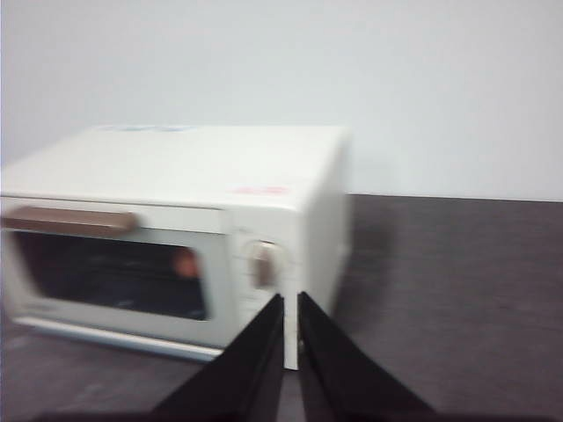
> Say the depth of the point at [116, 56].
75.0 cm.
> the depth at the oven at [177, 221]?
33.4 cm.
